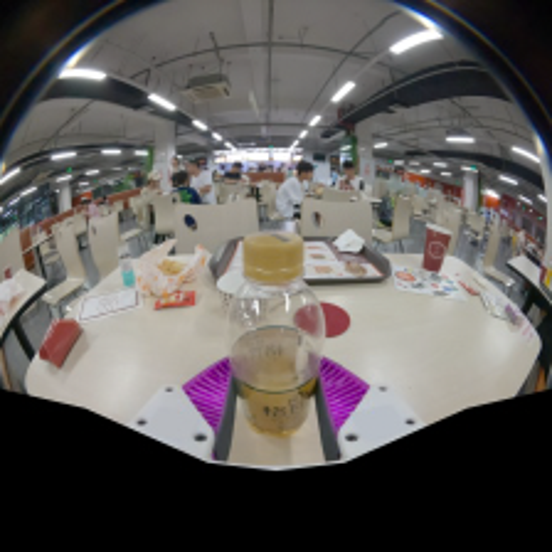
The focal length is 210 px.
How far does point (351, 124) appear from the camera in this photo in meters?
5.14

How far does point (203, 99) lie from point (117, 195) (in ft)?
13.10

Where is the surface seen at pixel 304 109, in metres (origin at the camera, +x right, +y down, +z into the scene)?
(0.793, -4.859, 4.891)

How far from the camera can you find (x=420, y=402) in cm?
17.2

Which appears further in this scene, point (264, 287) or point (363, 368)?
point (363, 368)

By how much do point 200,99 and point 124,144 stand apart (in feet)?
13.39

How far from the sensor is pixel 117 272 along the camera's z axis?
490 mm

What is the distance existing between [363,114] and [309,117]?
1.95m

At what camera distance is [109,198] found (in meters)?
4.71

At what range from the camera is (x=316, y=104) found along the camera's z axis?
14.880 ft

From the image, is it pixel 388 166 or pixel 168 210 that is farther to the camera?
pixel 388 166

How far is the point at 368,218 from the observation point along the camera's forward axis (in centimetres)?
87.4

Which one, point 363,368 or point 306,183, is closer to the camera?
point 363,368

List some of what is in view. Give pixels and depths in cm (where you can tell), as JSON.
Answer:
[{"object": "clear bottle", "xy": [274, 361]}, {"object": "tray", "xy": [353, 264], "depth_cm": 51.4}, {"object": "counter", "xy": [149, 358], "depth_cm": 24.1}, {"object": "cup", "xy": [437, 247], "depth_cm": 46.1}]

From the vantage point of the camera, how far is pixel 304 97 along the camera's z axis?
4.11m

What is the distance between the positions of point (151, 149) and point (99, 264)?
21.358 ft

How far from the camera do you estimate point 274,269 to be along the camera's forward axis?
8.9 centimetres

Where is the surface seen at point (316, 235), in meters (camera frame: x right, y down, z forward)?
(0.156, -0.157, 0.837)
